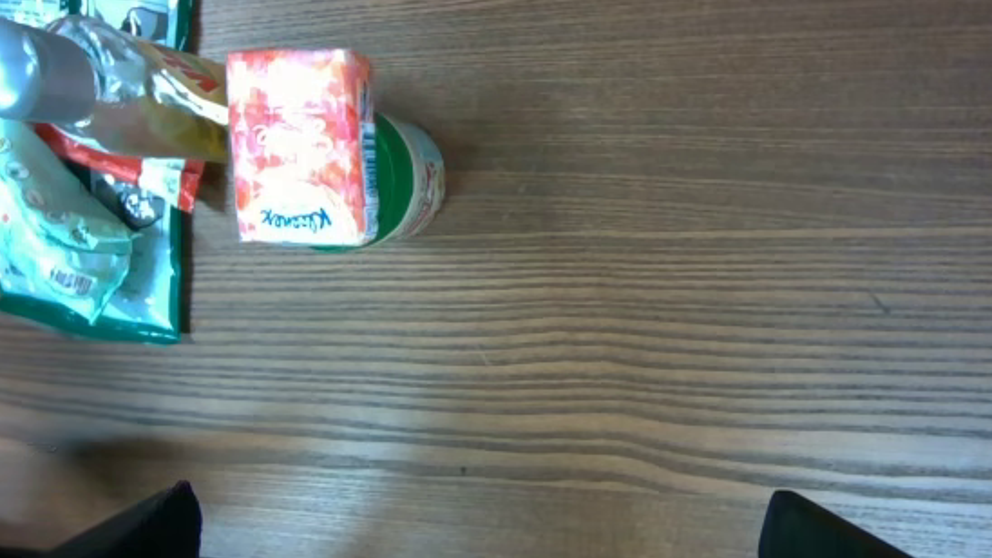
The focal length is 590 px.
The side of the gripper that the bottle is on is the left.
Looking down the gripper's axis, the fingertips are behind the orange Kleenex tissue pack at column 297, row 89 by 16.2 centimetres.
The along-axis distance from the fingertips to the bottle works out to 16.0 centimetres.
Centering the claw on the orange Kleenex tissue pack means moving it 7.0 centimetres left and 5.3 centimetres up.
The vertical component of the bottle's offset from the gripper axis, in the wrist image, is 5.2 centimetres up.
